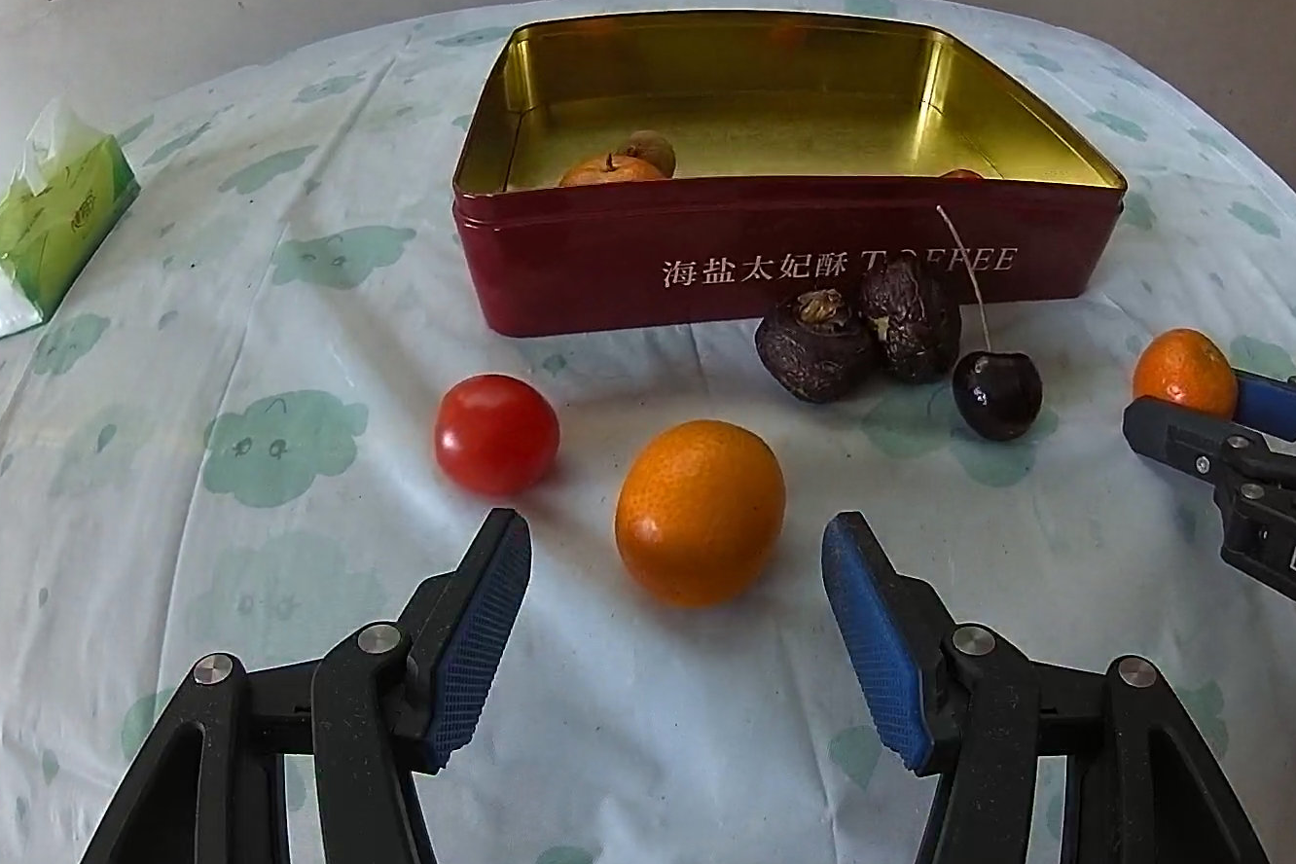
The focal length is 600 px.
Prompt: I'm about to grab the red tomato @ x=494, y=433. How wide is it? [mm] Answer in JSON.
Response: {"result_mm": 30}

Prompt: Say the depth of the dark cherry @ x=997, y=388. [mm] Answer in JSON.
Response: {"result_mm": 147}

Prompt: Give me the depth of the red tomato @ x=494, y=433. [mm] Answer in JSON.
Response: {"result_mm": 133}

